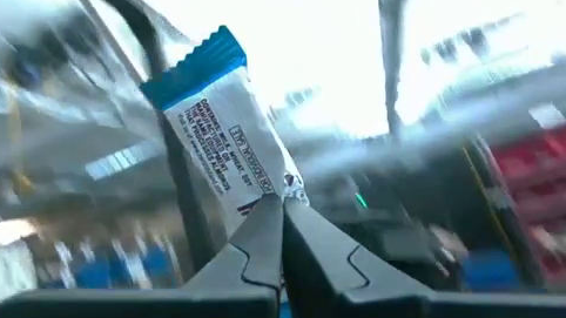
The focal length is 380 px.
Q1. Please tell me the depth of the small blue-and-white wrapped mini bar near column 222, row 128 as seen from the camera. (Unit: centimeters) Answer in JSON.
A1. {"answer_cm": 10.8}

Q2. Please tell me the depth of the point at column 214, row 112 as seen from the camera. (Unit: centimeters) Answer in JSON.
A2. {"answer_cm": 10.7}

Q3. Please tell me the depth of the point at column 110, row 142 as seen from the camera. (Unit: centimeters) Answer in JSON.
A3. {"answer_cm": 395.0}

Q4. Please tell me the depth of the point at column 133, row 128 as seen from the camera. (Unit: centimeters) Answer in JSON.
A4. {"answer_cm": 390.8}

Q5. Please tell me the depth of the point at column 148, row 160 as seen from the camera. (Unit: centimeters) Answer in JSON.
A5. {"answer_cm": 441.5}

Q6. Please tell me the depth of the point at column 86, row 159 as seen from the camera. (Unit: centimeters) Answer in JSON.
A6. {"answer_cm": 390.6}

